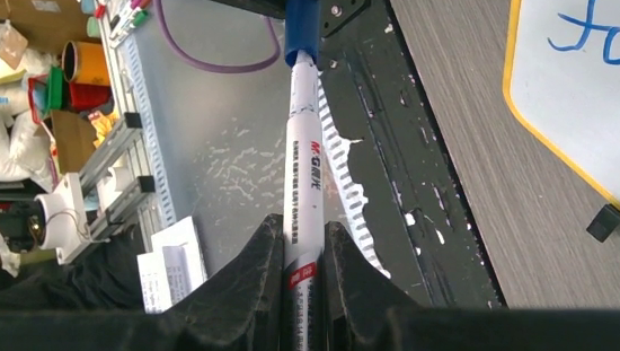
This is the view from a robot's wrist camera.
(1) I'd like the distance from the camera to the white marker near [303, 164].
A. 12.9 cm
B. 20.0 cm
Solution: A. 12.9 cm
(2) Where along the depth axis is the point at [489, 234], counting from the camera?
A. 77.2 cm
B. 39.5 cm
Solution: B. 39.5 cm
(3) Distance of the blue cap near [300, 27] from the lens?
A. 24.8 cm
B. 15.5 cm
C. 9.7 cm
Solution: B. 15.5 cm
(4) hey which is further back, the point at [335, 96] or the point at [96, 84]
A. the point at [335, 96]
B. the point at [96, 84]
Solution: B. the point at [96, 84]
